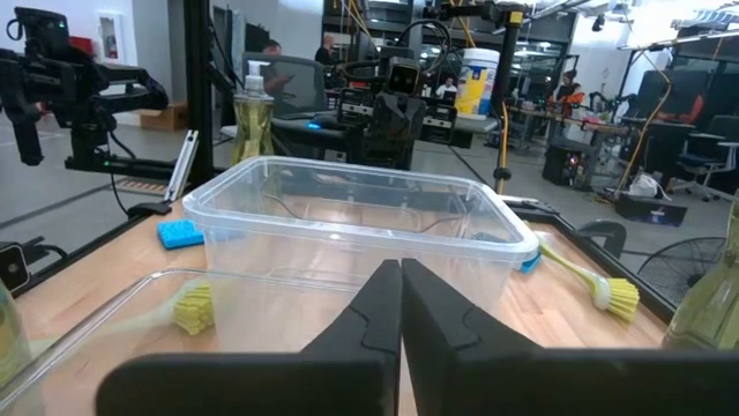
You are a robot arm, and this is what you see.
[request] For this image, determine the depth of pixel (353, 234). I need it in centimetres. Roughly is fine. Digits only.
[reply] 24
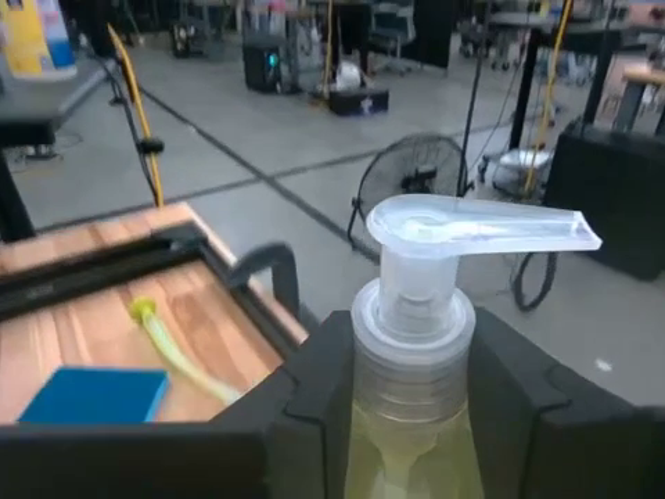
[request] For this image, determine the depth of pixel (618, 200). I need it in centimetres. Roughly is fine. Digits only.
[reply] 191
